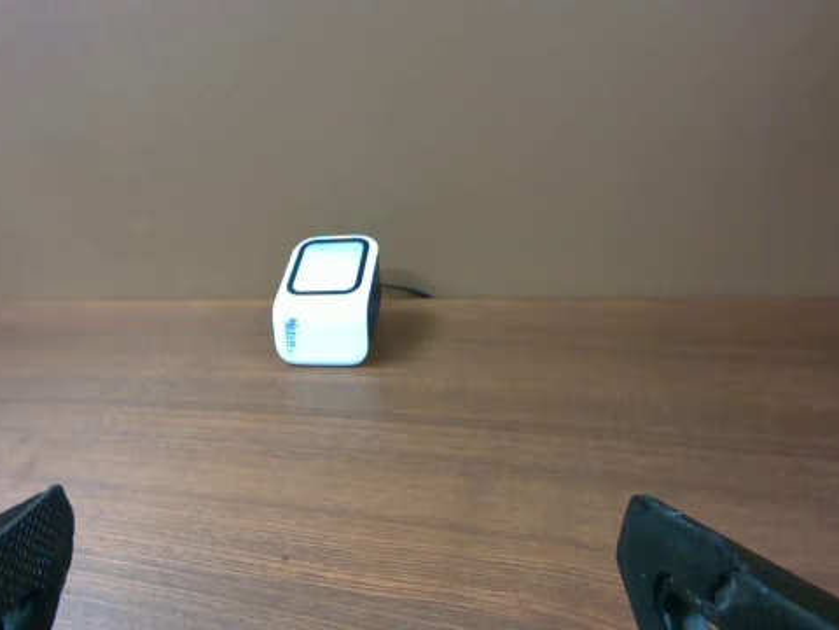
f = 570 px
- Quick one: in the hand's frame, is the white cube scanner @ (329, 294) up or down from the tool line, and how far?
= down: 12.8 centimetres
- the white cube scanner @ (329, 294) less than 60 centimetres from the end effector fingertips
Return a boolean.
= true
